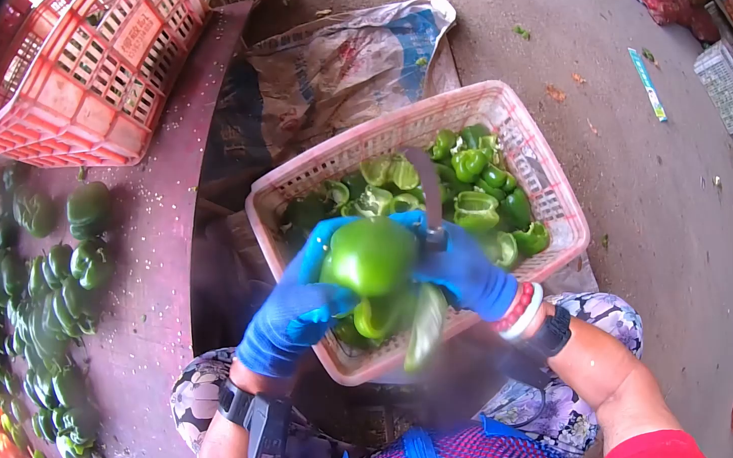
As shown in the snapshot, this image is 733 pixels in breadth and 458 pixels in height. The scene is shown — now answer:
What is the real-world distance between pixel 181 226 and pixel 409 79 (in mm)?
685

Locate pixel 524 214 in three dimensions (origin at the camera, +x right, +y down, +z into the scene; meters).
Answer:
(0.322, -0.036, 0.579)

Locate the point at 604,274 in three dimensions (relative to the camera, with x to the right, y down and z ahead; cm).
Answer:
(71.8, 11.8, 73.5)

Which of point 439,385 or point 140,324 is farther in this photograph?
point 439,385

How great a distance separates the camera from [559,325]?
26.1 cm

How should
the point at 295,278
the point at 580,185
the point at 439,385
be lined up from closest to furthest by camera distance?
1. the point at 295,278
2. the point at 439,385
3. the point at 580,185

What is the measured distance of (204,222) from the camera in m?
0.64

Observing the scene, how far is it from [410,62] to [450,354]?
80.0 cm

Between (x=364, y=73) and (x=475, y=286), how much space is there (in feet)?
2.36

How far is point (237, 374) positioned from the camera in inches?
9.88

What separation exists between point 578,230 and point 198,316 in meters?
0.84

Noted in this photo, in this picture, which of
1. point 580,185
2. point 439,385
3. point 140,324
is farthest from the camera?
point 580,185

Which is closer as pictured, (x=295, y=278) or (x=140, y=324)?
(x=295, y=278)

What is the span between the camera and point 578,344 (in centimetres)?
24.6

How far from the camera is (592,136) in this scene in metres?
0.79

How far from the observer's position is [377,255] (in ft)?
0.75

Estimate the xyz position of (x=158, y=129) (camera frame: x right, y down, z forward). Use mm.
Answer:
(-349, -176, 414)

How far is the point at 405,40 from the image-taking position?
0.81 m

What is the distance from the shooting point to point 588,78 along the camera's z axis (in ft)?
2.72

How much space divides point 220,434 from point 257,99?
0.78m

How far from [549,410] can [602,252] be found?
676 mm

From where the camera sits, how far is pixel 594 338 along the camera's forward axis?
240 millimetres
